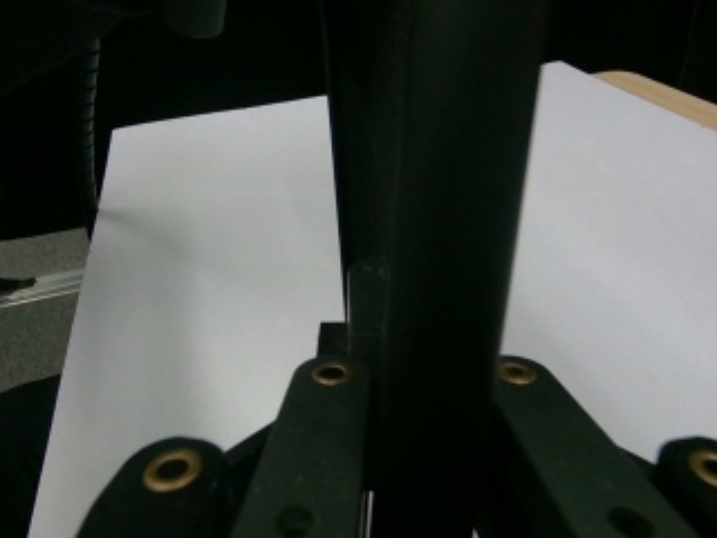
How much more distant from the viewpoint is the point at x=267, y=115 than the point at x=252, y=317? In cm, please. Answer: 21.3 cm.
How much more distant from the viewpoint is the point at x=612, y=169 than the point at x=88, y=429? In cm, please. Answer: 15.5 cm.
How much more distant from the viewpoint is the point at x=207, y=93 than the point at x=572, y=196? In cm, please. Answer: 57.2 cm.
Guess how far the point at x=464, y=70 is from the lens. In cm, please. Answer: 4.7 cm.
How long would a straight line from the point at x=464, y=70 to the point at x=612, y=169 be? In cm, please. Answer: 37.3 cm.
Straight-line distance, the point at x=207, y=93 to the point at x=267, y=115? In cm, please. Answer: 51.4 cm.
